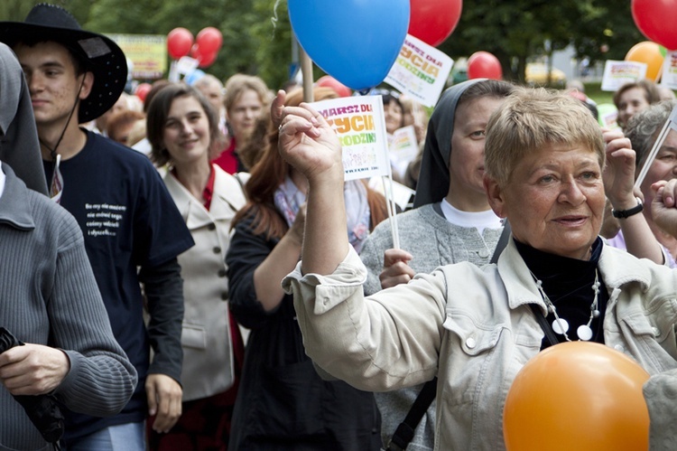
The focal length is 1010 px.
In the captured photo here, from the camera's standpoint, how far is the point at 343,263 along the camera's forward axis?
2.32 meters

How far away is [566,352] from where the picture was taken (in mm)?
2139

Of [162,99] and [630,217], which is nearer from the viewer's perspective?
[630,217]

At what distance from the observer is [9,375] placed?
2748 mm

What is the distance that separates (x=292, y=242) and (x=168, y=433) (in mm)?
1559

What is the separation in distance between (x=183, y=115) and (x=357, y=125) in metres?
2.54

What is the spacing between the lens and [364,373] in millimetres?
2410

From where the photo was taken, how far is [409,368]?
99.2 inches

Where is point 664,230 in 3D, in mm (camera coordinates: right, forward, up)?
(908, 2799, -15)

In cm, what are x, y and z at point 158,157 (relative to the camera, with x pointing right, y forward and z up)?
(-108, 601, 40)

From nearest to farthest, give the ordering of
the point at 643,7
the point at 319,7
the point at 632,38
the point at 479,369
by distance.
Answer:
1. the point at 479,369
2. the point at 319,7
3. the point at 643,7
4. the point at 632,38

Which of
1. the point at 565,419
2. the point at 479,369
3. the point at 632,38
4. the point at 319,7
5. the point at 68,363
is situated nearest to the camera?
the point at 565,419

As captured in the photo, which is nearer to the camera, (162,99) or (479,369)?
(479,369)

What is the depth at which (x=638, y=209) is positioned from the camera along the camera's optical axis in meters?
3.44

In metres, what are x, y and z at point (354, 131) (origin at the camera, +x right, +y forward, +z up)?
(0.06, 3.64, 0.34)

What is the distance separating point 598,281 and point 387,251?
36.2 inches

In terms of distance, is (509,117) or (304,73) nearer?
(509,117)

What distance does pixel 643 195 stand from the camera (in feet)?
12.6

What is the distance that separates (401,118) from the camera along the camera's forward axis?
9.51 meters

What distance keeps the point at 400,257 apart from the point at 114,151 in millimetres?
1465

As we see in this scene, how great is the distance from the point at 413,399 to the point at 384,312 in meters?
0.89

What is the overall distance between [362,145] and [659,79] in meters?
7.17

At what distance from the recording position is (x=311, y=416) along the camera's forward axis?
4.21m
